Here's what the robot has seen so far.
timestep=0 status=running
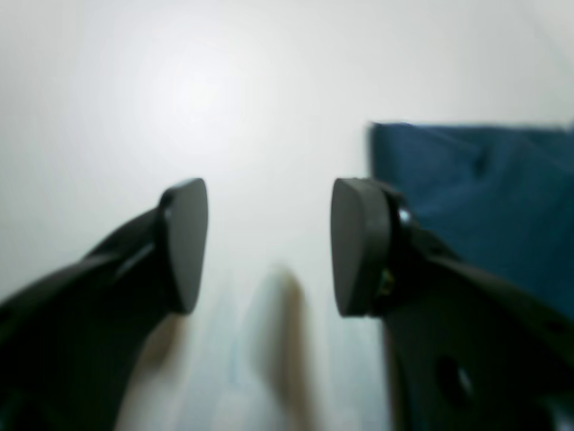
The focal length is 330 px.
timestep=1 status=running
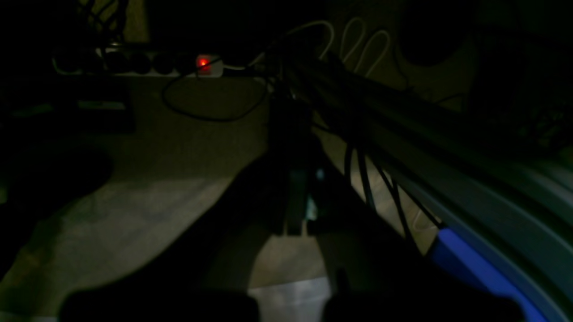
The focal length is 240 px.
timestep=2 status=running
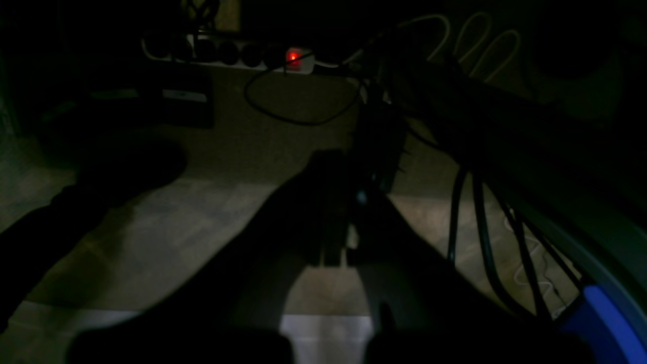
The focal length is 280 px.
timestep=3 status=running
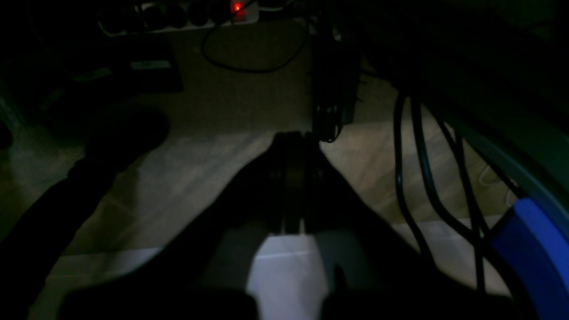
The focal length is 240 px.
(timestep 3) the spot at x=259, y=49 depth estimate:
61.5 centimeters
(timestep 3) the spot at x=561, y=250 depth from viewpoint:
11.9 centimeters
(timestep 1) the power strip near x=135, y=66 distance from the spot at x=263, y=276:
91.3 centimeters
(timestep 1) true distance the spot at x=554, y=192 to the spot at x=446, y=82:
82.3 centimeters
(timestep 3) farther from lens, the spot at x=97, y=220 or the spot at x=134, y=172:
The spot at x=97, y=220
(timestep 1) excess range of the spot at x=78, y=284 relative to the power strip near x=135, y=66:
37.6 centimeters
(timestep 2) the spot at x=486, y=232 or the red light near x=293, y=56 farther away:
The red light near x=293, y=56
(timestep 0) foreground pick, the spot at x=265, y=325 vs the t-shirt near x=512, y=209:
The spot at x=265, y=325
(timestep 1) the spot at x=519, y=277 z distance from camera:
13.6 centimeters
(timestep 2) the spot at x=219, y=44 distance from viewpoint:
47.5 centimeters
